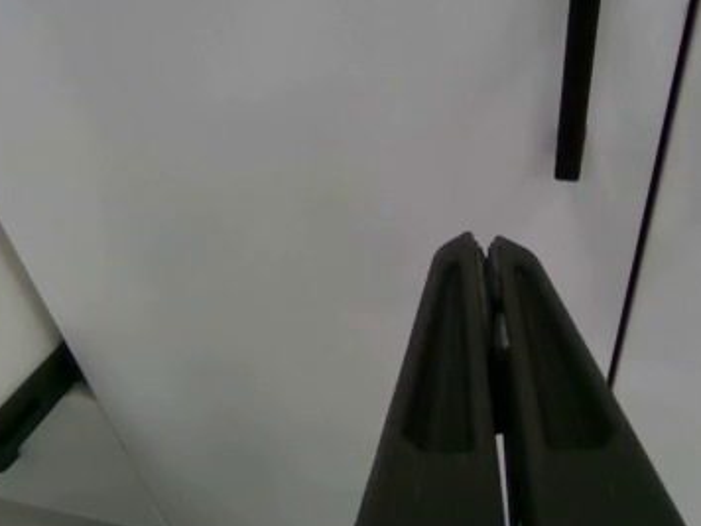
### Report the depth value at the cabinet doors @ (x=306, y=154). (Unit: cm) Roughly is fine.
The camera is 33 centimeters from the cabinet doors @ (x=306, y=154).

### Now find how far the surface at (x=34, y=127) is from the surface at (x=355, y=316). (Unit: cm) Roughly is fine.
About 20 centimeters, straight-line.

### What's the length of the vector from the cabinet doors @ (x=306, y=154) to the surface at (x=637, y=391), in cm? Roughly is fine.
Just about 25 centimeters.

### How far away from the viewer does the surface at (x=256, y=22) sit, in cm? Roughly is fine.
It's roughly 29 centimeters from the lens.

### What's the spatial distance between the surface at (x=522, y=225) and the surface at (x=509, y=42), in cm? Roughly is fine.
Estimated: 10 centimeters.

